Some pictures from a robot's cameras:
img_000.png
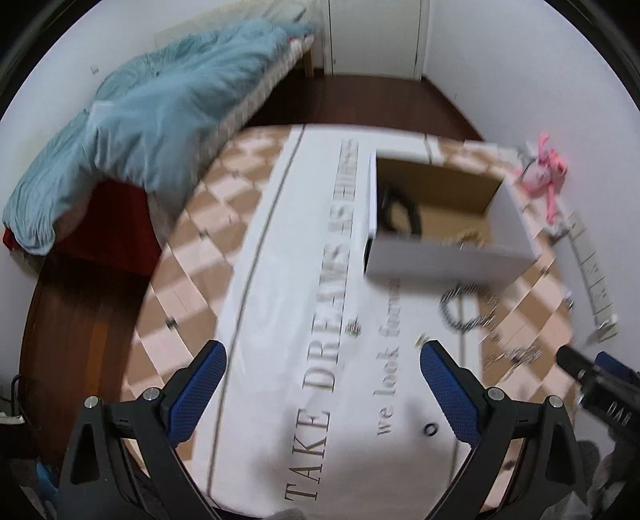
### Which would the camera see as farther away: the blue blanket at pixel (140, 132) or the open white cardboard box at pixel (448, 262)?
The blue blanket is farther.

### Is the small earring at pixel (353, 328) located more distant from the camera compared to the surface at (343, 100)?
No.

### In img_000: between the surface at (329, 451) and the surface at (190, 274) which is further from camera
The surface at (190, 274) sits farther back.

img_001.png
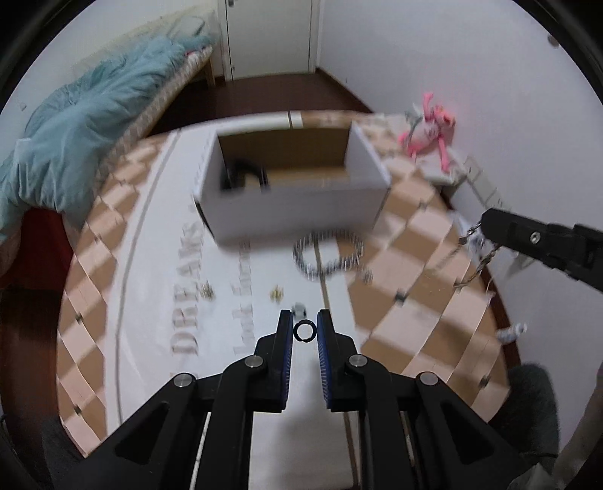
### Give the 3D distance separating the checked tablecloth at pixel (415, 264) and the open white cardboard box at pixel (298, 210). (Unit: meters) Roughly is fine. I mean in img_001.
That's roughly 0.14 m.

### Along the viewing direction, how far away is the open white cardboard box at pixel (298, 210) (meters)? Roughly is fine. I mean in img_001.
Roughly 0.22 m from the viewpoint.

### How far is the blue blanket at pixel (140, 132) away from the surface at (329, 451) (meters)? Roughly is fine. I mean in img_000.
It's about 0.49 m.

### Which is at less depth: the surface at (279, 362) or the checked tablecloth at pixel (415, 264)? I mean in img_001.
Closer: the surface at (279, 362)

